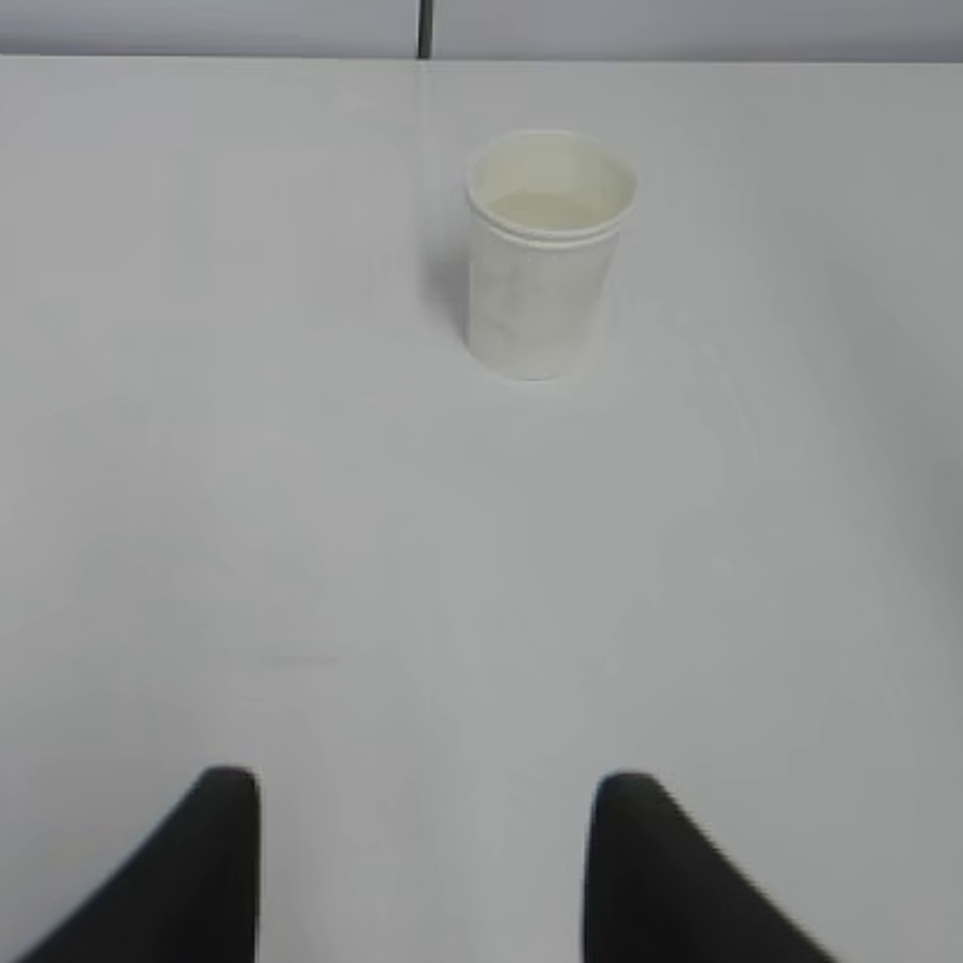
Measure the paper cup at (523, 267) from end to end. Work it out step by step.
Actual size ~ 10.2 cm
Opposite edges: (491, 366), (569, 131)
Size in the image = sqrt((569 - 491)**2 + (366 - 131)**2) = 248 px
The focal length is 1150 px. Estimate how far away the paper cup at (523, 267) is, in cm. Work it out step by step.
Distance from the camera = focal length * actual size / size in the image = 1150 * 10.2 / 248 = 47.3 cm
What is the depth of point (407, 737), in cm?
37.8
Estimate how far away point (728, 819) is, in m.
0.37
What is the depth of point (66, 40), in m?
0.66
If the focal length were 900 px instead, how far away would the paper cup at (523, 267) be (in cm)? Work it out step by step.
Distance from the camera = focal length * actual size / size in the image = 900 * 10.2 / 248 = 37.0 cm
